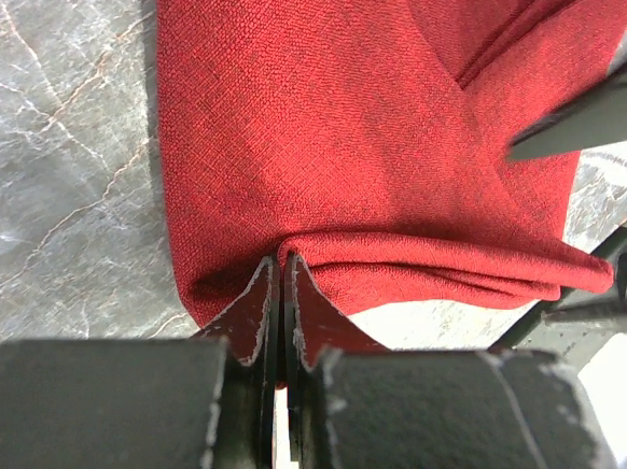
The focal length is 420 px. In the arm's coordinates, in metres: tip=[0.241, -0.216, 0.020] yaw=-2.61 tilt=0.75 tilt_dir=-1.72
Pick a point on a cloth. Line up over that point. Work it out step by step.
Cloth: at (345, 95)
Going straight down, the gripper lands at: (269, 254)
Error right in the image ≈ 0.031 m
Error up in the image ≈ 0.057 m
Image right, in the arm's axes = (cos(yaw), sin(yaw)) = (cos(-2.61), sin(-2.61)) = (-0.862, -0.507)
Image up, in the arm's axes = (-sin(yaw), cos(yaw)) = (0.507, -0.862)
Move = error right × image right + error up × image up = 0.031 × (-0.862, -0.507) + 0.057 × (0.507, -0.862) = (0.002, -0.065) m
Goal = tip + move = (0.241, -0.216) + (0.002, -0.065) = (0.243, -0.281) m
Length of the move = √(0.002² + (-0.065)²) = 0.065 m
Lined up before moving (within 0.02 m)? 0.065 ≥ 0.02, so no
